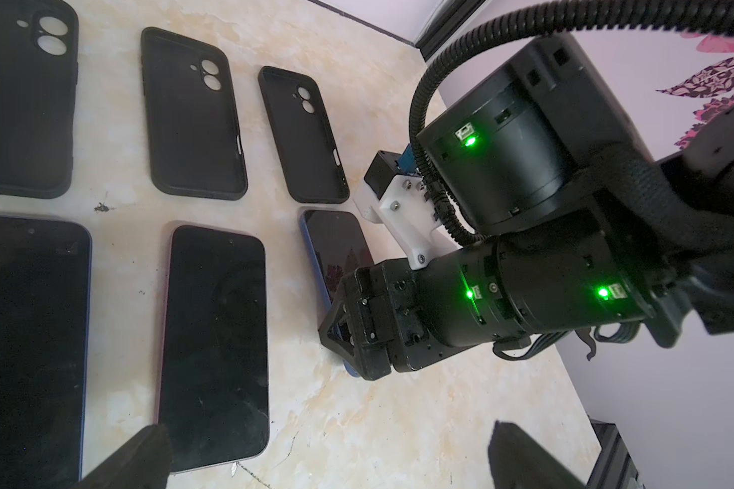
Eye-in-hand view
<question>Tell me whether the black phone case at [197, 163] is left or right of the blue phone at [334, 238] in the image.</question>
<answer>left</answer>
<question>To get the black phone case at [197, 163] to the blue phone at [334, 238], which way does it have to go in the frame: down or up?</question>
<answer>down</answer>
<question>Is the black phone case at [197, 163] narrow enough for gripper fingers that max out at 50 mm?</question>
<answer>no</answer>
